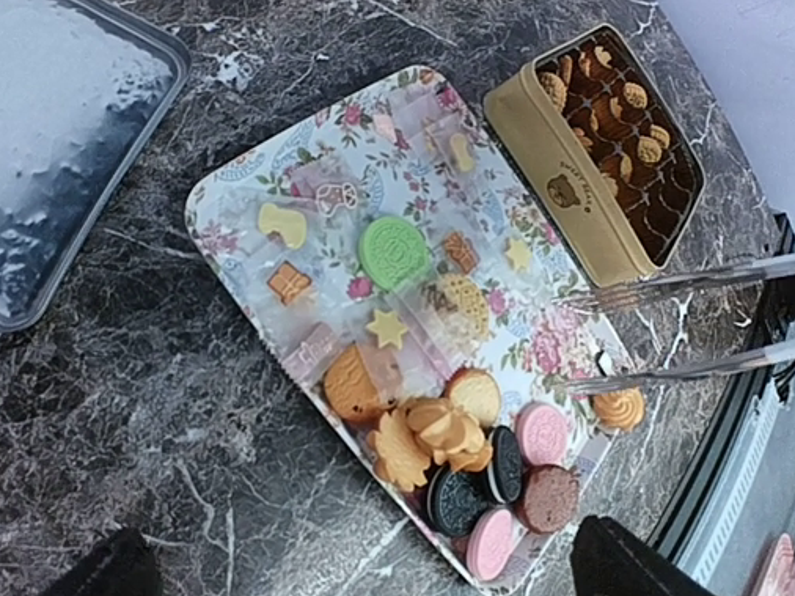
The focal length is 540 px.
Sweeping your gaze up the frame from its lower edge, which would you notice first, the green cookie at column 392, row 246 or the pink cookie at column 489, row 549?
Answer:
the pink cookie
If you rotated this photo by 180 degrees, would the pink cookie at column 489, row 549 be the lower of the two, compared with the green cookie at column 392, row 246?
Answer:
no
